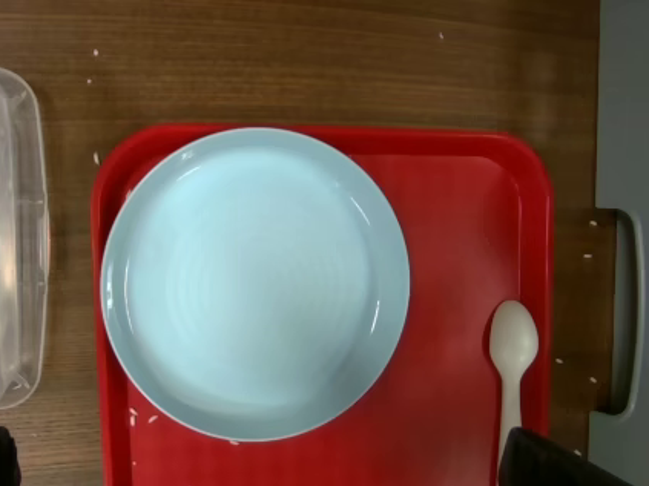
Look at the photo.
(1) How much is the width of the pale blue plate @ (255, 284)? Give it in centimetres.
Solution: 18.6 cm
(2) Measure how far the pale blue plate @ (255, 284) and the white spoon @ (513, 382) are from each other. Give it in centimetres.
Solution: 19.8 cm
